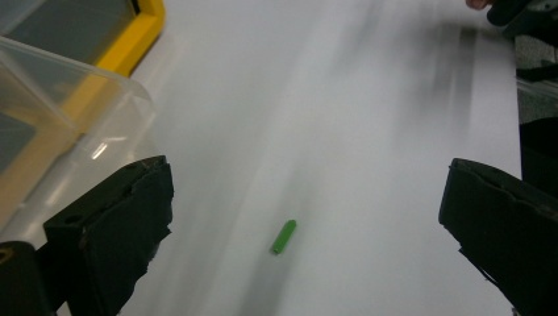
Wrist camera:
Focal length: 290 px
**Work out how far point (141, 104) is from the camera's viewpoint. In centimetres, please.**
Roughly 12.3 cm from the viewpoint.

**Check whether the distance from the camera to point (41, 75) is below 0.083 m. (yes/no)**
no

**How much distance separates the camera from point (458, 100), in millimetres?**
The camera is 272 mm from point (458, 100).

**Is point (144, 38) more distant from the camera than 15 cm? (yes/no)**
yes

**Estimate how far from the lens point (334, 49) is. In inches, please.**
Looks like 11.3 in.

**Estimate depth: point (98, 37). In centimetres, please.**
21.3 cm, roughly.

